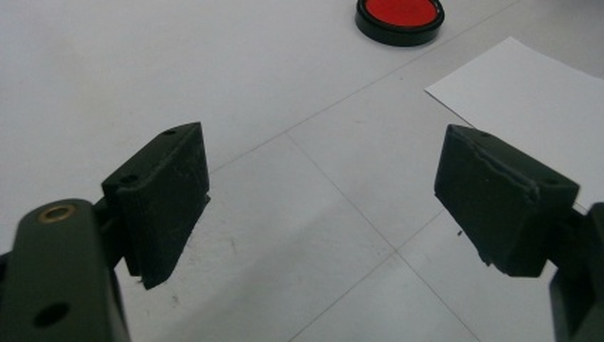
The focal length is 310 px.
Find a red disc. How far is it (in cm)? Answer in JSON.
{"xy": [401, 17], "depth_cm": 23.4}
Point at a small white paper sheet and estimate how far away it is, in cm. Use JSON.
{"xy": [529, 100], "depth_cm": 20.4}
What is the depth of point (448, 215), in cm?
15.6
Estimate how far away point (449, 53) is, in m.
0.23
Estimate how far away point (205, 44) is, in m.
0.23
